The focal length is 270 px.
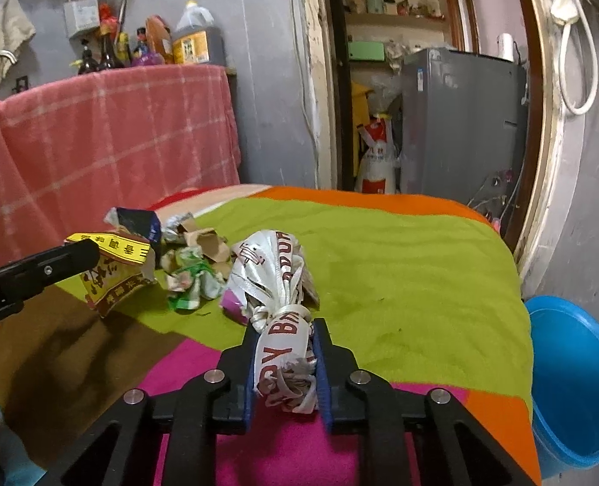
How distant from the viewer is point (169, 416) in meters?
0.059

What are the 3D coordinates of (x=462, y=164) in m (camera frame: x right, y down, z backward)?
(0.673, -0.331, -0.913)

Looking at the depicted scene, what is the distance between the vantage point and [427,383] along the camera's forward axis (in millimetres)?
106

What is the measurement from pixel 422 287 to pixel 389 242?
2.61 inches

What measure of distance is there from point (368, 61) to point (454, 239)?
5.592 ft

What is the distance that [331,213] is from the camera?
0.293 metres

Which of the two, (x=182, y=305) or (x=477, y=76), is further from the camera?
(x=477, y=76)

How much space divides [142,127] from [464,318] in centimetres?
48.8

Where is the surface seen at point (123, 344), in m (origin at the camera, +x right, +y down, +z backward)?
(-0.122, 0.070, -0.146)

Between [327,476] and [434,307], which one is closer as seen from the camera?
[327,476]

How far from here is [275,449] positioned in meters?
0.091

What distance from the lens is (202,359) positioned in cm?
14.1

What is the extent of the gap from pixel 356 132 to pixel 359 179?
298 mm

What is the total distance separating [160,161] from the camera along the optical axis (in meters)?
0.415

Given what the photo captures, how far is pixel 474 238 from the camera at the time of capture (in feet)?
0.724

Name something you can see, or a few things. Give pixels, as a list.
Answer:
- blue bin [580, 384]

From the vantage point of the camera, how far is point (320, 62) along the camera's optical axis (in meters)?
0.576

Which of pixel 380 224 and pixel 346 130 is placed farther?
pixel 346 130
